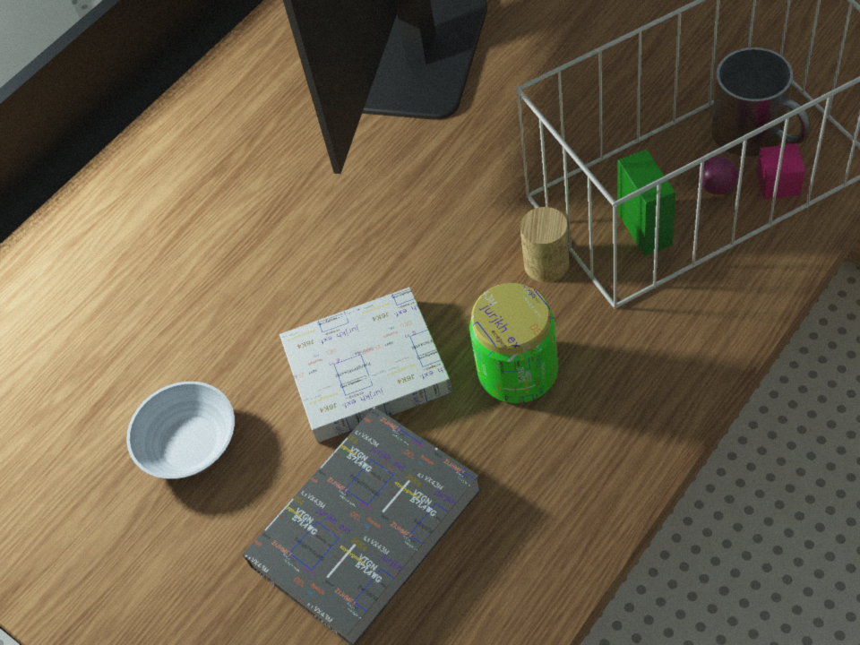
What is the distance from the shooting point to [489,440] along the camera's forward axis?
122.9cm

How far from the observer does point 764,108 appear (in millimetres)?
1325

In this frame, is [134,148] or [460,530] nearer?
[460,530]

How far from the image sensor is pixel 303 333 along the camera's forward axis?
1297mm

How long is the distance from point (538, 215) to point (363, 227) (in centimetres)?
22.3

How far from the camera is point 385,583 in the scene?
1.124 meters

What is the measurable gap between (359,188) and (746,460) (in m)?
1.072

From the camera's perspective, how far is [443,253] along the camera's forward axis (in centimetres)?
136.8

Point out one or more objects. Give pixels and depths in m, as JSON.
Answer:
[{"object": "mug", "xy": [749, 114], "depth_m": 1.333}, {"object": "jar", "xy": [514, 342], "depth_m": 1.163}]

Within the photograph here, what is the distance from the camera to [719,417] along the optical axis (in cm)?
121.0

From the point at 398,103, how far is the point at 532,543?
23.60 inches

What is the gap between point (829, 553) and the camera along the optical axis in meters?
2.070

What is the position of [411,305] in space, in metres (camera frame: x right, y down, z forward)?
(-0.020, -0.018, 1.299)

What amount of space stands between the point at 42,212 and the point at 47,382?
0.251 meters

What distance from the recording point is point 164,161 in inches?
59.15

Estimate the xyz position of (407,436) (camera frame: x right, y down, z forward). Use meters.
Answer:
(-0.023, 0.114, 1.207)

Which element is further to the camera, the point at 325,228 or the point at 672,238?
the point at 325,228

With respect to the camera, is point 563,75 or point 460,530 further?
point 563,75
